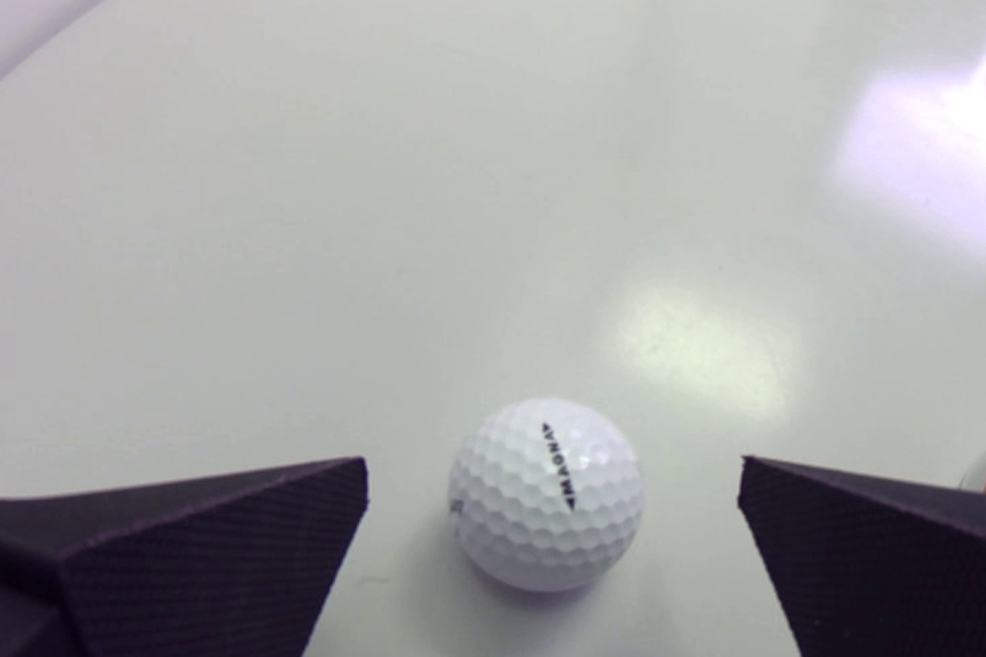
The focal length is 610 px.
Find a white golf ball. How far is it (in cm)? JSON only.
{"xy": [548, 493], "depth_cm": 11.4}
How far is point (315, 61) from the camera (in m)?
0.256
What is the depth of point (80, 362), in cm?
16.3
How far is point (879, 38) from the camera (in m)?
0.312
